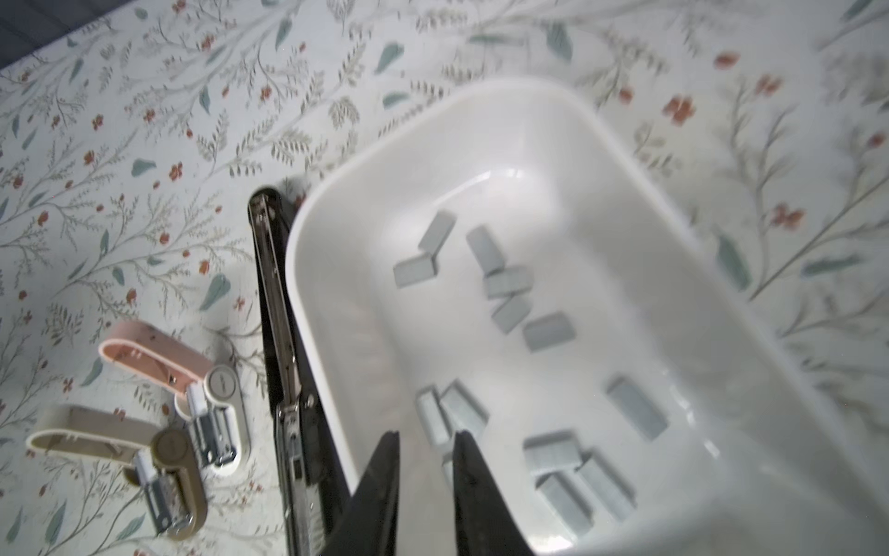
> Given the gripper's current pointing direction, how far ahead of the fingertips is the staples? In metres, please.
0.081
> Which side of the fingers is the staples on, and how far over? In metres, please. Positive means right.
0.069
